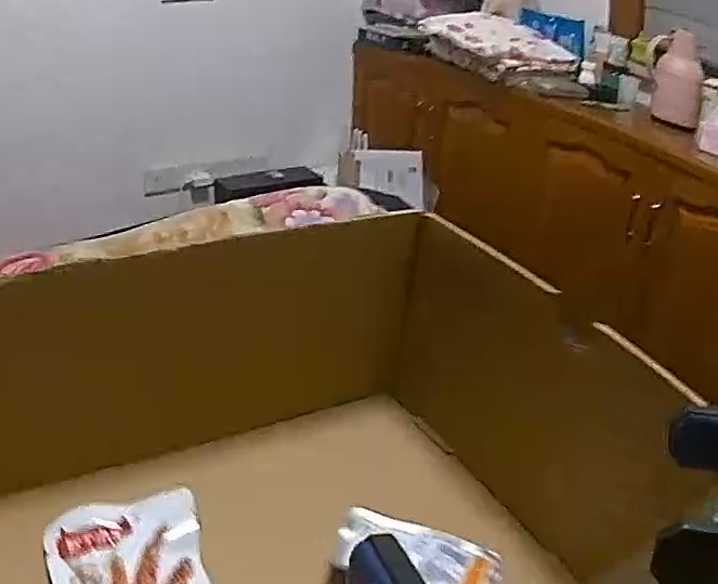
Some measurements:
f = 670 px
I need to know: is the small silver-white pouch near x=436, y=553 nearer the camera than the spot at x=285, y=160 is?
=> yep
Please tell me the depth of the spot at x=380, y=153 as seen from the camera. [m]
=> 2.106 m
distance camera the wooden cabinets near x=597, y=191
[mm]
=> 1545 mm
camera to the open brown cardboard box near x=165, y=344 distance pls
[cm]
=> 32.3 cm
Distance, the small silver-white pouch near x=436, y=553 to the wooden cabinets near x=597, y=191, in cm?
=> 140.6 cm
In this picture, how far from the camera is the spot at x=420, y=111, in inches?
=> 79.2 in
